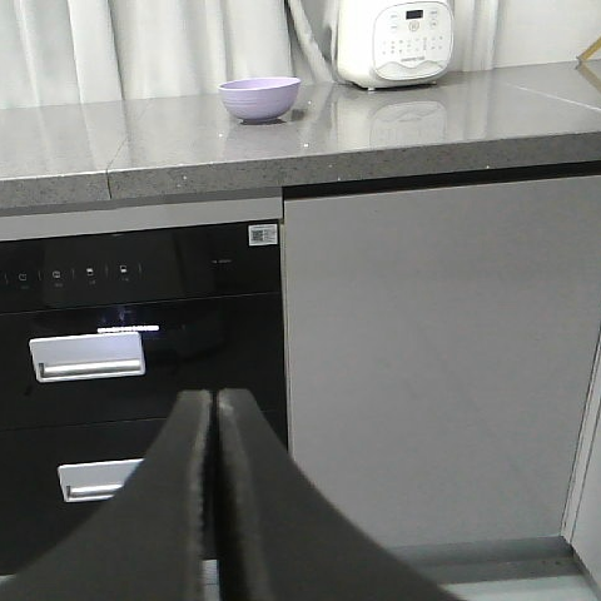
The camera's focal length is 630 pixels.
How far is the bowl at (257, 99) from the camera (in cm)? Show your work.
Physical size ≈ 11.5 cm
Edge pixels: (223, 101), (296, 98)
Size in the image = √((296 − 223)² + (101 − 98)²) = 73 px
Distance = focal length × physical size ÷ size in the image = 630 × 11.5 ÷ 73 = 99.2 cm
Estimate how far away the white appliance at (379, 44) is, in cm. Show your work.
Physical size ≈ 22.8 cm
Edge pixels: (336, 44), (452, 44)
Size in the image = 452 − 336 = 116 px
Distance = focal length × physical size ÷ size in the image = 630 × 22.8 ÷ 116 = 123.8 cm
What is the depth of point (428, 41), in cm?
115.8
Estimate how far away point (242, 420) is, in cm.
10.4
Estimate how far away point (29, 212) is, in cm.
84.3
